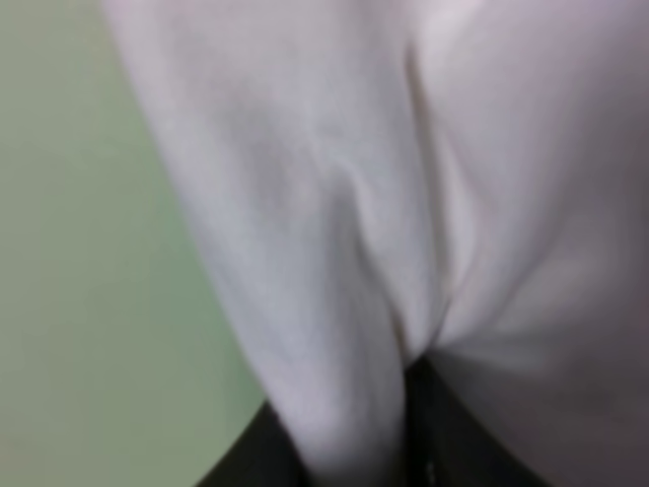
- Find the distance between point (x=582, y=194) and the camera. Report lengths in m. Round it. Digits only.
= 0.12
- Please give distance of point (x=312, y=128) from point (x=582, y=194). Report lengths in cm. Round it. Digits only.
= 5
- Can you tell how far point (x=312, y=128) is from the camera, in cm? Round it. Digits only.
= 12
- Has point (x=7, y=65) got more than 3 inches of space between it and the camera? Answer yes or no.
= yes
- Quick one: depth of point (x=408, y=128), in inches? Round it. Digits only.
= 5
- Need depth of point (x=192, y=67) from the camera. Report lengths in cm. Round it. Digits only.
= 12
